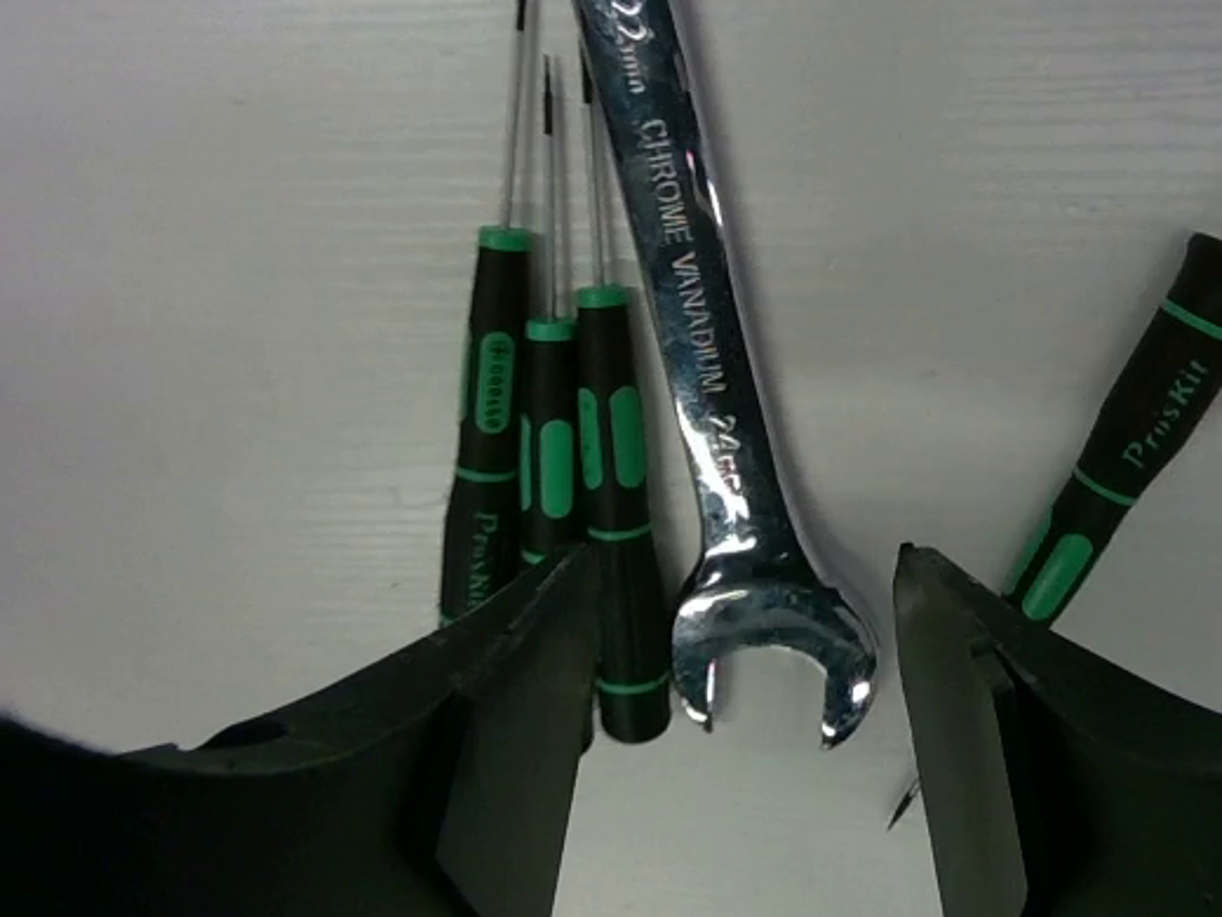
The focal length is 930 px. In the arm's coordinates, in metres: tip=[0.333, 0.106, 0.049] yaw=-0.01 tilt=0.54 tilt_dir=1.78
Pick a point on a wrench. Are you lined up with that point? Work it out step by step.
Wrench: at (755, 591)
Where the gripper would land: (773, 474)
Offset right in the image ≈ -0.004 m
Offset up in the image ≈ -0.026 m
Image right, in the arm's axes = (cos(yaw), sin(yaw)) = (cos(-0.01), sin(-0.01)) = (1.000, -0.010)
Image up, in the arm's axes = (-sin(yaw), cos(yaw)) = (0.010, 1.000)
Move = offset right * image right + offset up * image up = -0.004 * (1.000, -0.010) + (-0.026) * (0.010, 1.000) = (-0.004, -0.026) m
New position = tip + move = (0.333, 0.106) + (-0.004, -0.026) = (0.329, 0.080) m
Length of the move = sqrt((-0.004)^2 + (-0.026)^2) = 0.026 m
Lined up (within 0.02 m)? 0.026 >= 0.02, so no
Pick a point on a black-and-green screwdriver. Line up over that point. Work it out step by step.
Black-and-green screwdriver: at (478, 567)
Where the gripper would land: (773, 474)
Offset right in the image ≈ -0.061 m
Offset up in the image ≈ -0.021 m
Image right, in the arm's axes = (cos(yaw), sin(yaw)) = (cos(-0.01), sin(-0.01)) = (1.000, -0.010)
Image up, in the arm's axes = (-sin(yaw), cos(yaw)) = (0.010, 1.000)
Move = offset right * image right + offset up * image up = -0.061 * (1.000, -0.010) + (-0.021) * (0.010, 1.000) = (-0.061, -0.020) m
New position = tip + move = (0.333, 0.106) + (-0.061, -0.020) = (0.272, 0.086) m
Length of the move = sqrt((-0.061)^2 + (-0.020)^2) = 0.064 m
Lined up before moving (within 0.02 m)? 0.064 >= 0.02, so no
